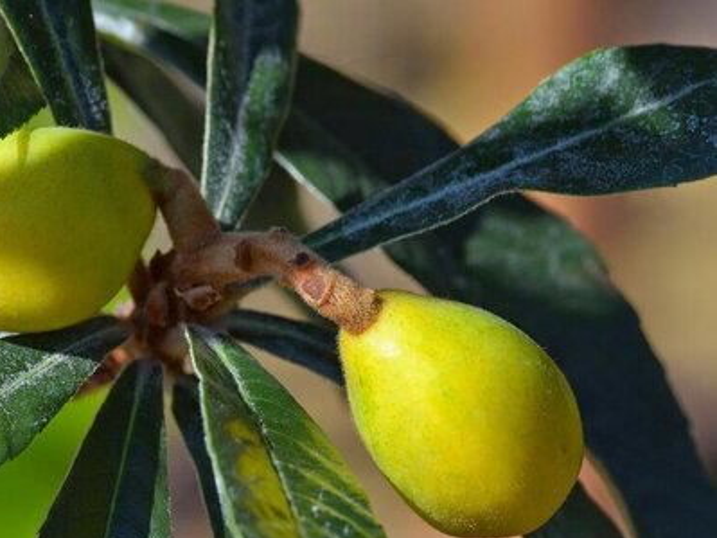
Input: In the real world, how wide is the pear-shaped loquat fruit located at column 462, row 414? Give it in inches. Tell me briefly.
Output: 1.4 in wide.
Input: The pear-shaped loquat fruit located at column 462, row 414 and the leaf blade located at column 290, row 340: which of them is farther from the lens? Answer in a sentence.
Output: The leaf blade, it's more distant.
